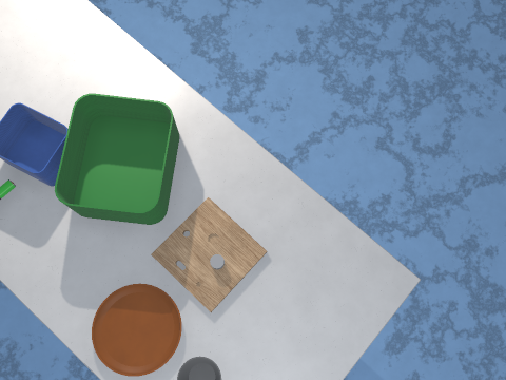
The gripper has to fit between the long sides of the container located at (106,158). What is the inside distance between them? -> 20.1cm.
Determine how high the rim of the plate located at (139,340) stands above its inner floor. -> 1.2cm.
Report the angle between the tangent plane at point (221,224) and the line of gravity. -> 90°.
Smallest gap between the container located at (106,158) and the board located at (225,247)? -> 4.0cm.
